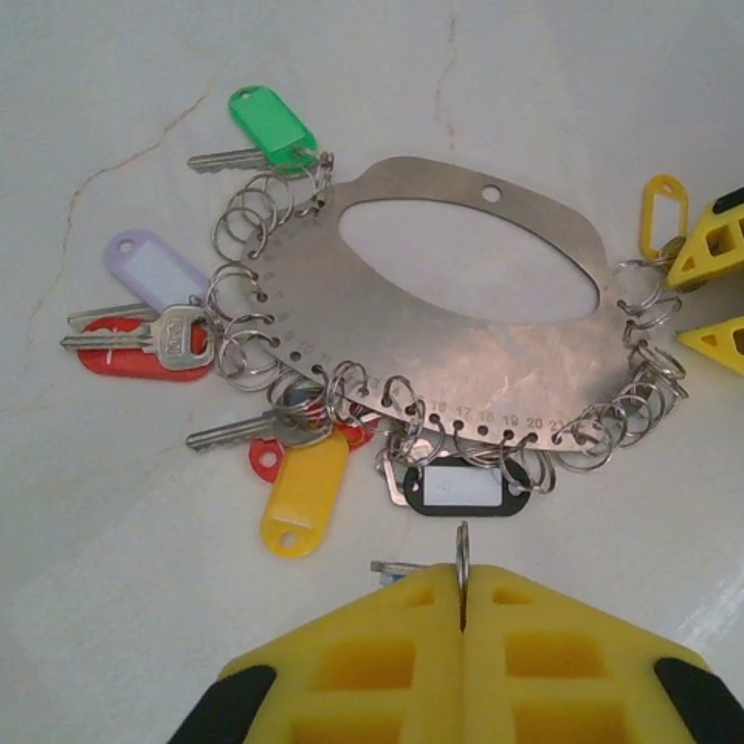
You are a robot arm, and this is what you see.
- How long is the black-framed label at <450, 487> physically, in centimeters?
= 4.0
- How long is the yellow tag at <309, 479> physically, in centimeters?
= 4.1
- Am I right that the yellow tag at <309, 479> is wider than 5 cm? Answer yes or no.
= No
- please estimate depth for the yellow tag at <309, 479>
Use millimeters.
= 215
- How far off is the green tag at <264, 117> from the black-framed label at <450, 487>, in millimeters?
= 173
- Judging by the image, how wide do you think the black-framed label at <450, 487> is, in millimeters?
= 19
